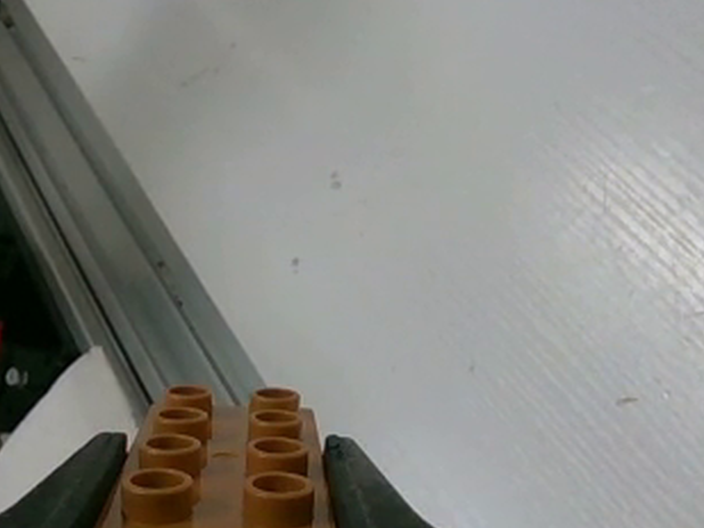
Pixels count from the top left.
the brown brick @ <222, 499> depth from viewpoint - 12.0 cm.
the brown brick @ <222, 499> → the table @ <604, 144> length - 25.3 cm.
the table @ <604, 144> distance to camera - 33.6 cm.
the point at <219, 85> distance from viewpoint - 47.2 cm.
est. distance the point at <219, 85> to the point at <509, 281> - 20.8 cm.
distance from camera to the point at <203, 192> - 45.5 cm.
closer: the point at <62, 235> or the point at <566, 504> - The point at <566, 504>.
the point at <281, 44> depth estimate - 45.3 cm.
